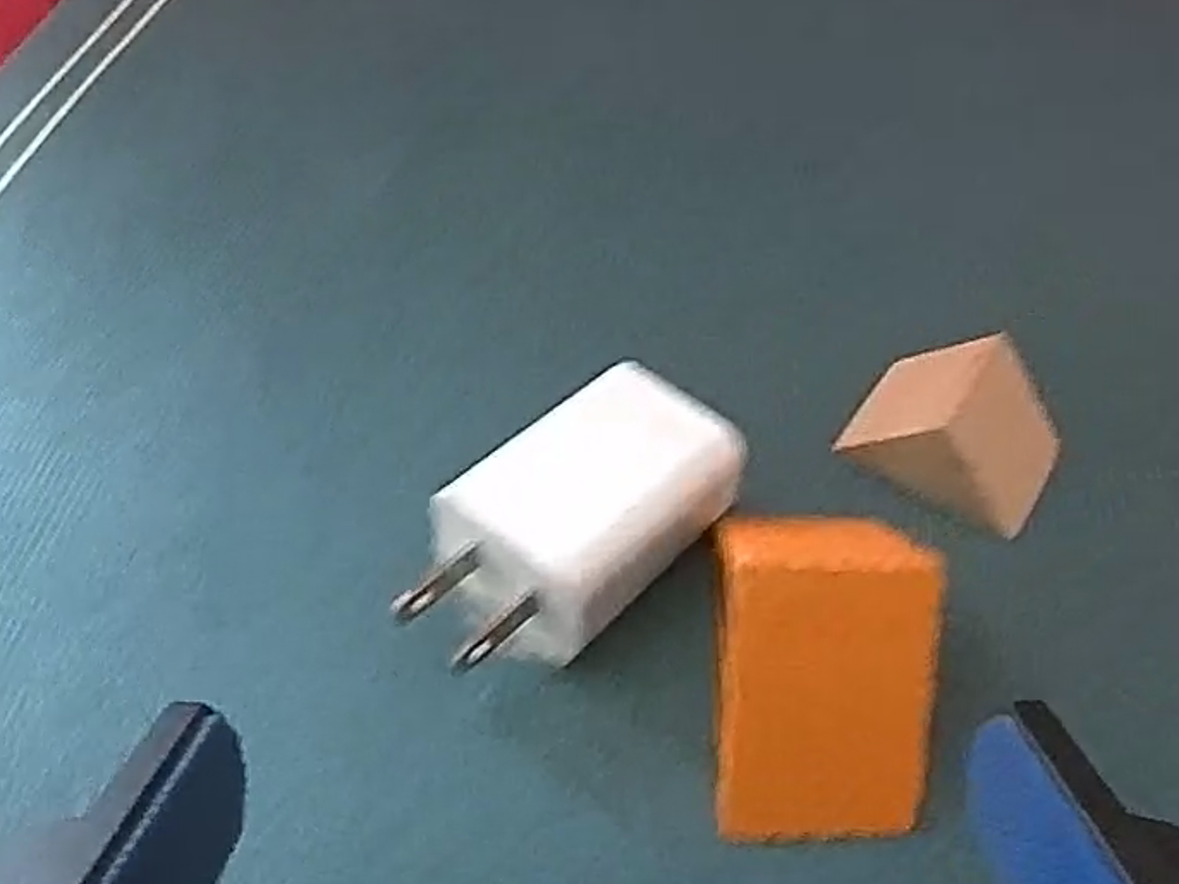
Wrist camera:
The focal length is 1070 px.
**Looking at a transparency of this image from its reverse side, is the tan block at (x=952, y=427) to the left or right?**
left

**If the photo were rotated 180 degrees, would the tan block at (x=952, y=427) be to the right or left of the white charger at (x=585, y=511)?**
left

